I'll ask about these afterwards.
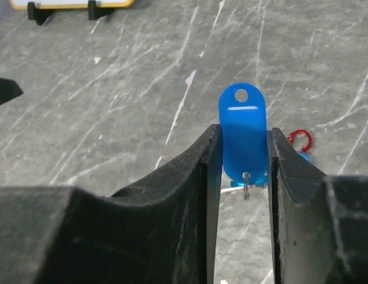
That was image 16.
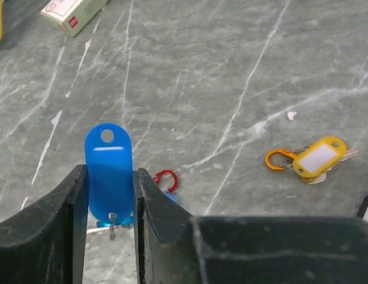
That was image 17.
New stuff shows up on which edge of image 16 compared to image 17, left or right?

left

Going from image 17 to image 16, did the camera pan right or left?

left

